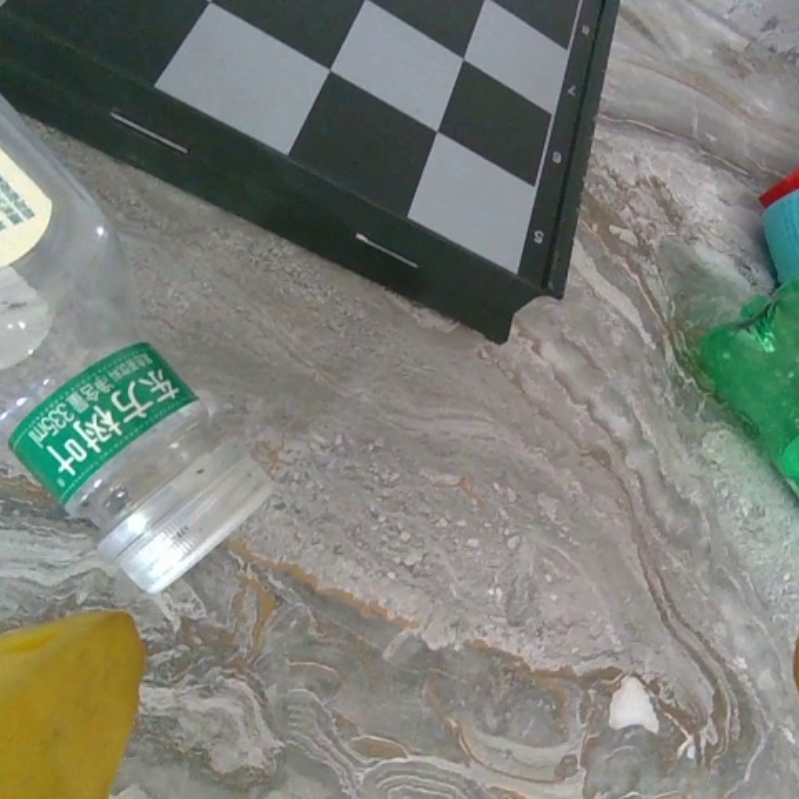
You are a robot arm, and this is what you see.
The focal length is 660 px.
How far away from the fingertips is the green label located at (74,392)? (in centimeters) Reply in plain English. From the end effector fingertips to the green label located at (74,392) it is 10.3 centimeters.
